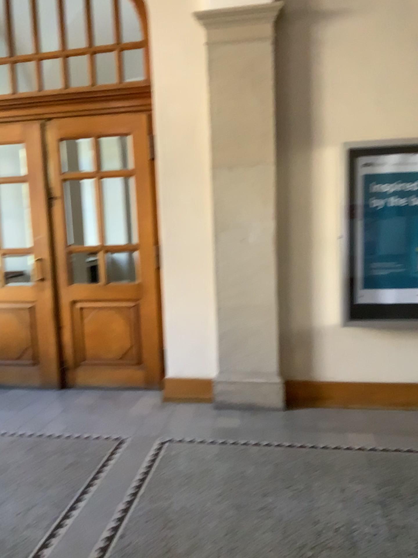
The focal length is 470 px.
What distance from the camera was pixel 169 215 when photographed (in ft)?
13.5

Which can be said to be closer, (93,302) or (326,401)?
(326,401)

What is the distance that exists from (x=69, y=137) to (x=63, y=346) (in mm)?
2040

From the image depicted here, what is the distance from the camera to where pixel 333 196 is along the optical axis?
3.75 meters

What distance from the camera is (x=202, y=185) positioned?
156 inches

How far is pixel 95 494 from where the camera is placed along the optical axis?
9.26 ft

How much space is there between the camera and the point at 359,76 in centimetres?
374

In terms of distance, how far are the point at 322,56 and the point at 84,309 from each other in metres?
3.11

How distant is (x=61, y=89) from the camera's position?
436cm

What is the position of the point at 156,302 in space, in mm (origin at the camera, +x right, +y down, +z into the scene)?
(-490, 287, 4449)

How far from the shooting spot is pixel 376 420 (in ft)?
12.3

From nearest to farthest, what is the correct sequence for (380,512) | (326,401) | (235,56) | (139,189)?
(380,512) → (235,56) → (326,401) → (139,189)

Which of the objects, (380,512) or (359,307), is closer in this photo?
(380,512)

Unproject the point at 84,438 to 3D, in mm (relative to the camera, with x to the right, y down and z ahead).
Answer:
(-948, 1271, 3590)

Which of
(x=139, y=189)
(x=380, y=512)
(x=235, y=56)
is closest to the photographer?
(x=380, y=512)

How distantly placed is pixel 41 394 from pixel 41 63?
3157 mm

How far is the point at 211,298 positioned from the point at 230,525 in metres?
1.95

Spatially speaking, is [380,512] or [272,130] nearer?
[380,512]

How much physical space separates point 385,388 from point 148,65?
3.51 meters

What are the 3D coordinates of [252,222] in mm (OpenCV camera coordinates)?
(374, -424, 3920)

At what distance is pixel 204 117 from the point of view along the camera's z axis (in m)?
3.86

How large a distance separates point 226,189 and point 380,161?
1.24 m

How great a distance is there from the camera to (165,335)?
13.9ft
